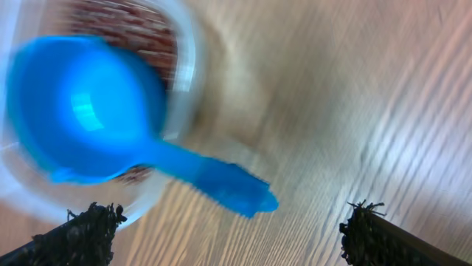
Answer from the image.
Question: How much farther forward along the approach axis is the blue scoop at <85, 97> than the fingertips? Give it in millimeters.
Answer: 103

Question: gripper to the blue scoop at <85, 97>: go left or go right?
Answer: left

